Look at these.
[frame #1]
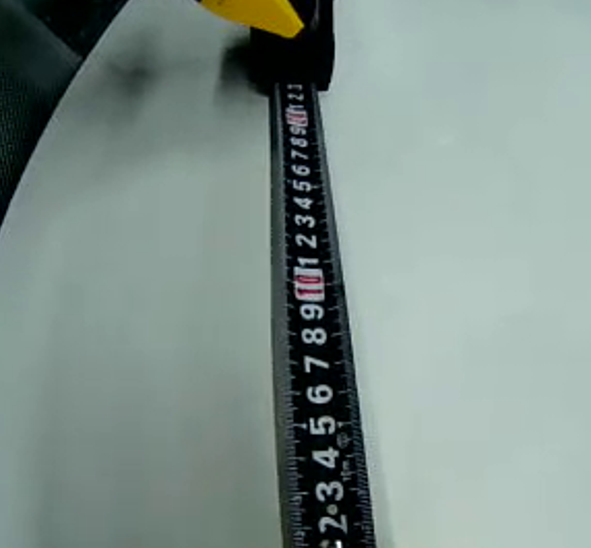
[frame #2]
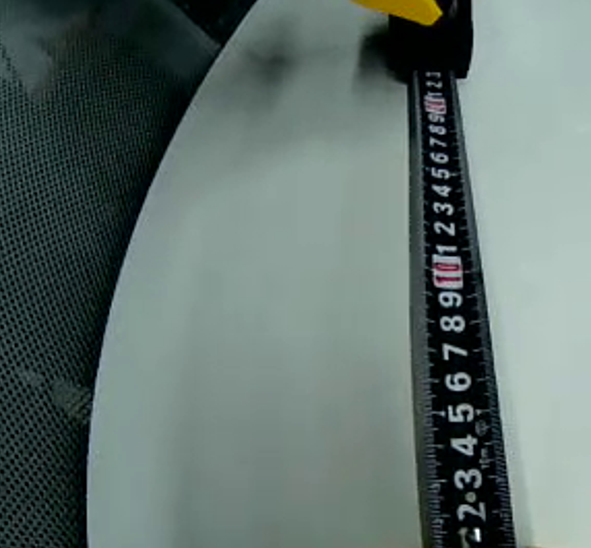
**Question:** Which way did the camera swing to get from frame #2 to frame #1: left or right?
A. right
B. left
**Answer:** A. right

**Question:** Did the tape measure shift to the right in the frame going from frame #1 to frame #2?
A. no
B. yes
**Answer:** B. yes

